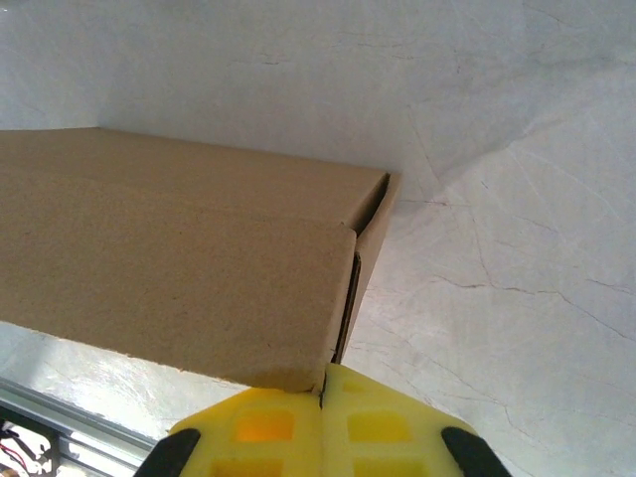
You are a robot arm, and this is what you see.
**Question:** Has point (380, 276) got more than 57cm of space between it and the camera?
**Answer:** no

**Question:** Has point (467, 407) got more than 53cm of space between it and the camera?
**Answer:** no

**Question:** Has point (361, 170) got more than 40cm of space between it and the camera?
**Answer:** no

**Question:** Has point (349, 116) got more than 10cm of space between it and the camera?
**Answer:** yes

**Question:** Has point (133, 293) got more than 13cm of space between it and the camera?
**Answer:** no

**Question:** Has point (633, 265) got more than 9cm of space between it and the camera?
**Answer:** yes

